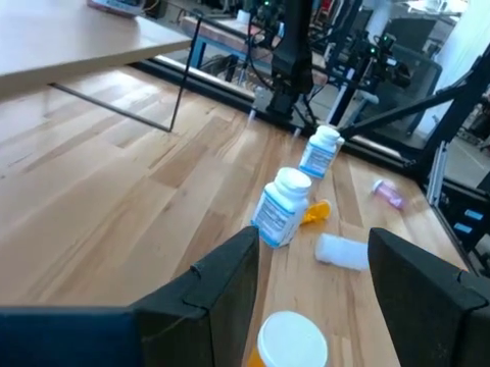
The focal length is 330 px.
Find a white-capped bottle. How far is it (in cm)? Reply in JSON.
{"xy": [282, 207], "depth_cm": 36.1}
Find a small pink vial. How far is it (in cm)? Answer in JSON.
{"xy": [384, 189], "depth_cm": 63.9}
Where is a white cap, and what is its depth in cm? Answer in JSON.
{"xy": [291, 342], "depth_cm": 20.5}
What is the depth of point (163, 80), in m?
0.73
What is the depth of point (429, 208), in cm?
68.1
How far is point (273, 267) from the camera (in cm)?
35.5
